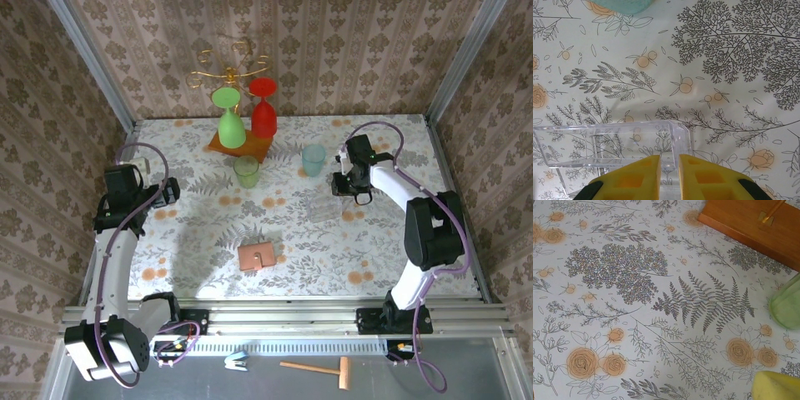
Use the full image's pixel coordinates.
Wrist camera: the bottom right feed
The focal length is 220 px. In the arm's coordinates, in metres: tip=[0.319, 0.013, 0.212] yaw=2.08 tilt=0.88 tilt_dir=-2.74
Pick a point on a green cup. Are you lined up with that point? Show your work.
Green cup: pixel (797, 300)
Spot straight below the gripper: (621, 397)
Gap right in the picture ≈ 0.218 m
Gap up in the picture ≈ 0.110 m
Picture right, in the arm's axes = (cos(yaw), sin(yaw)) = (cos(2.08), sin(2.08)) = (-0.487, 0.873)
Picture up, in the arm's axes = (-sin(yaw), cos(yaw)) = (-0.873, -0.487)
Move = gap right × picture right + gap up × picture up = 0.218 × (-0.487, 0.873) + 0.110 × (-0.873, -0.487) = (-0.202, 0.137) m
Target = tip + move = (0.319, 0.013) + (-0.202, 0.137) = (0.117, 0.150) m
Length of the move = √((-0.202)² + 0.137²) = 0.244 m
Lined up (within 0.02 m)? 0.244 ≥ 0.02, so no
